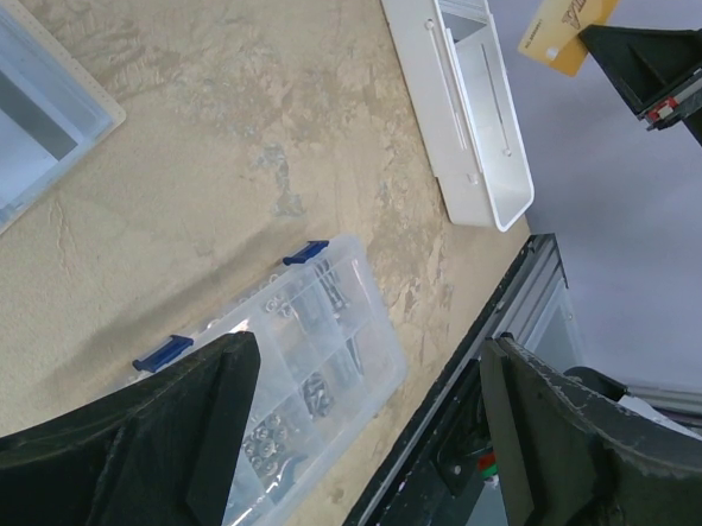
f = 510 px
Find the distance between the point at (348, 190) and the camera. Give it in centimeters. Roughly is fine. The depth is 44 cm.
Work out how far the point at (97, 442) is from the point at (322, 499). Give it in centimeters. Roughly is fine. That's roughly 38 cm.
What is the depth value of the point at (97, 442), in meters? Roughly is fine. I'd estimate 0.08 m.
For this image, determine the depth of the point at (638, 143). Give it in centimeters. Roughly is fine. It's roughly 59 cm from the lens.
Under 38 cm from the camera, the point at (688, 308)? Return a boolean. False
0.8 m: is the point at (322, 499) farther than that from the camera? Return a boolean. False
